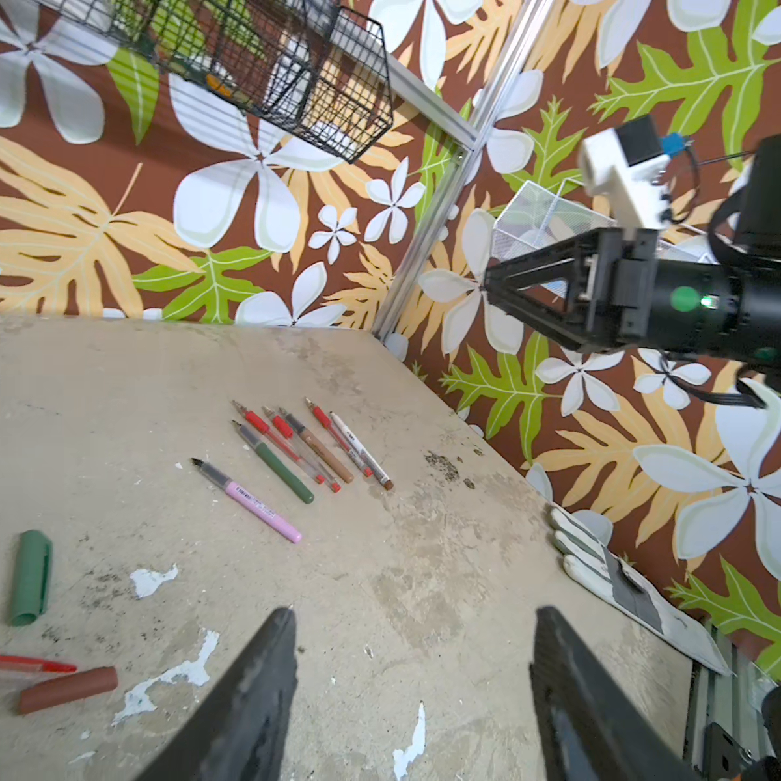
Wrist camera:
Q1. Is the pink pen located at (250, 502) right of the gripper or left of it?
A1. Left.

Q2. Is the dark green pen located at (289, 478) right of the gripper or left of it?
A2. Left.

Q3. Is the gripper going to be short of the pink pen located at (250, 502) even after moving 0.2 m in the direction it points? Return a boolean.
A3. True

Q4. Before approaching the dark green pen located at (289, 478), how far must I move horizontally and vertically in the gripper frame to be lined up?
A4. Left: 0.13 m, down: 0.19 m.

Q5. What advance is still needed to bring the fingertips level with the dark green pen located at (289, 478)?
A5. 0.29 m.

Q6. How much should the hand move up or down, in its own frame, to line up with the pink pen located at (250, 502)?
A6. Down: 0.18 m.

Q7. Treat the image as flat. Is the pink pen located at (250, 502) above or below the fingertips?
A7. Above.

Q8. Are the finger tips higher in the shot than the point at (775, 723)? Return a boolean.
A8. True.

